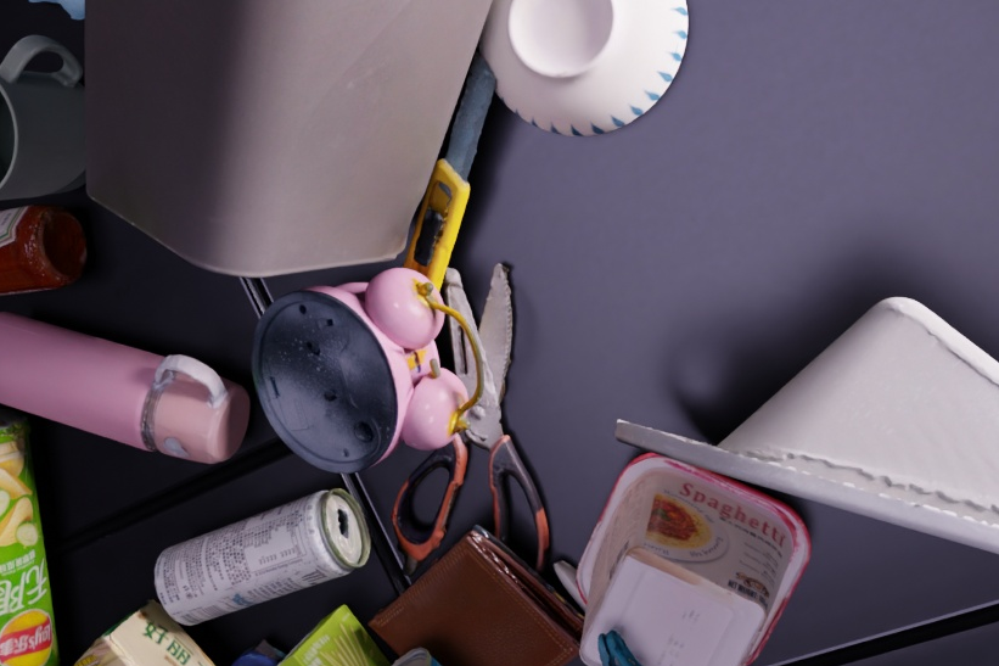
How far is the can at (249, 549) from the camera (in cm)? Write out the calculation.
Edge pixels: (157, 597), (364, 519)
Physical size ~ 15.1 cm
Size in pixels = sqrt((364 - 157)**2 + (597 - 519)**2) = 221 px
Focal length ~ 1120 px
Distance from the camera = focal length * physical size / size in pixels = 1120 * 15.1 / 221 = 76.5 cm
